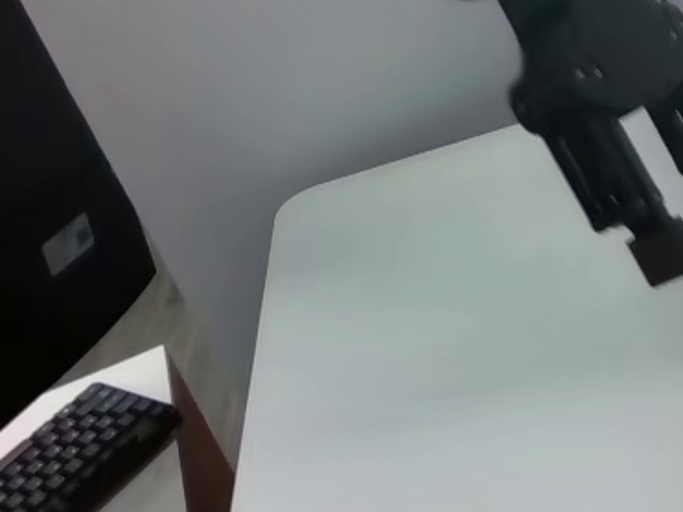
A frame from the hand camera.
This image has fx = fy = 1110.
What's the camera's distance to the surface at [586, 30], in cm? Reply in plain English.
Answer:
In this image, the depth of the surface at [586, 30] is roughly 42.0 cm.
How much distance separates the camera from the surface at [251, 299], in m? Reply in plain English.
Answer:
Seen from the camera, the surface at [251, 299] lies at a depth of 0.865 m.
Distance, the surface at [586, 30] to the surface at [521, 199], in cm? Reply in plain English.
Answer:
Measured point to point, the surface at [586, 30] and the surface at [521, 199] are 25.4 cm apart.
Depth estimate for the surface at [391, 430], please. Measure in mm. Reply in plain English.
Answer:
The surface at [391, 430] is at a depth of 539 mm.
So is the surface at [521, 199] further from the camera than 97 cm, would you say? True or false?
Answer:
False
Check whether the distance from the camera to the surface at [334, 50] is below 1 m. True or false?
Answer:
True
